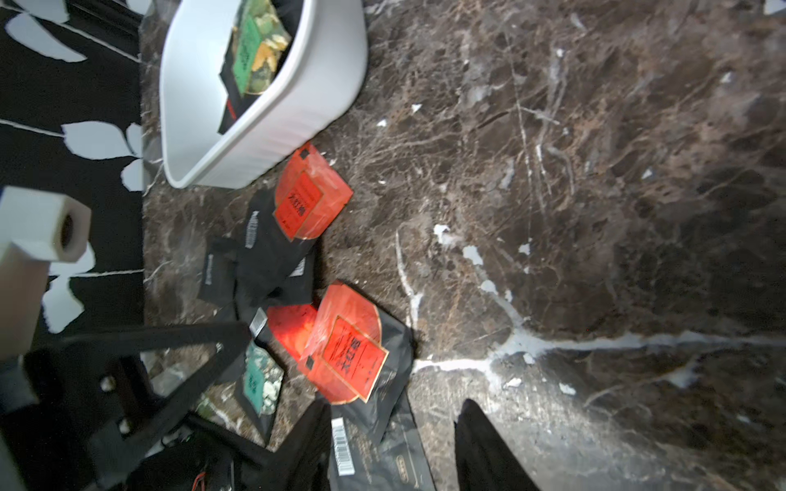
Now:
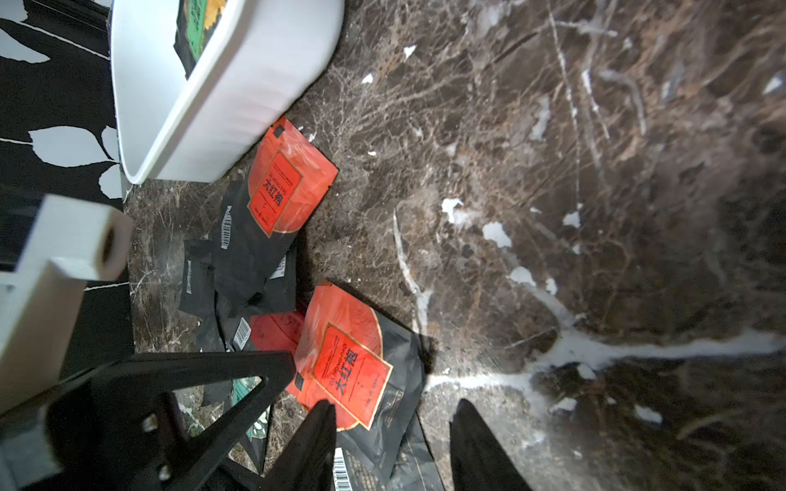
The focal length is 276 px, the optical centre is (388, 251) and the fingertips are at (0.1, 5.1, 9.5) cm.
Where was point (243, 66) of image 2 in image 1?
[286, 107]
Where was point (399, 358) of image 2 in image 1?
[394, 346]
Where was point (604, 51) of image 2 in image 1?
[551, 133]
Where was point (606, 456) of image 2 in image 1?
[539, 420]
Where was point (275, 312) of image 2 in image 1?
[292, 305]
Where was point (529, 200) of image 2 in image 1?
[497, 232]
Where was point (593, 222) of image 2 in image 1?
[538, 252]
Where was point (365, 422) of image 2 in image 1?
[364, 396]
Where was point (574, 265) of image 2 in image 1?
[524, 281]
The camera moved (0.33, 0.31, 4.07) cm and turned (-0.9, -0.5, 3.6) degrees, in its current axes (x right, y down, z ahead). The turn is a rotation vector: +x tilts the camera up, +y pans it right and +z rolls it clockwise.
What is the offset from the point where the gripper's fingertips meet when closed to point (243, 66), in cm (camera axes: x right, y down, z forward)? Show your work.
Match in image 1: (286, 107)
Lens distortion: small
Without the rotation = (286, 107) rotated by (0.9, 0.5, -3.6) degrees = (279, 109)
Disparity in y = 109 − 66 = 43 px
Pixels from centre = 109 − 251 = -142 px
Depth = (focal length × move down − pixels from centre × move ahead) ÷ disparity = (276 × 0.31 − (-142) × 4.07) ÷ 43 = (85.56 − (-577.94)) ÷ 43 = 663.5 ÷ 43 = 15.4 cm
Right of the camera ≈ -8.1 cm
Down from the camera ≈ -9.7 cm
From the fingertips = (right, down, depth) − fingertips = (-8.1, -9.7, 15.4) − (0.1, 5.1, 9.5) = (-8.2, -14.8, 5.9) cm
Is that point where the fingertips would close? no
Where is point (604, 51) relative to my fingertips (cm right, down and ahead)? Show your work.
Match in image 1: (551, 133)
Lens distortion: small
Without the rotation = (551, 133) rotated by (0.9, 0.5, -3.6) degrees = (547, 117)
Disparity in y = 117 − 51 = 66 px
Pixels from centre = 117 − 251 = -134 px
Depth = (focal length × move down − pixels from centre × move ahead) ÷ disparity = (276 × 0.31 − (-134) × 4.07) ÷ 66 = (85.56 − (-545.38)) ÷ 66 = 630.94 ÷ 66 = 9.6 cm
Right of the camera ≈ 7.5 cm
Down from the camera ≈ -6.5 cm
From the fingertips = (right, down, depth) − fingertips = (7.5, -6.5, 9.6) − (0.1, 5.1, 9.5) = (7.4, -11.6, 0.1) cm
Is that point where the fingertips would close? no
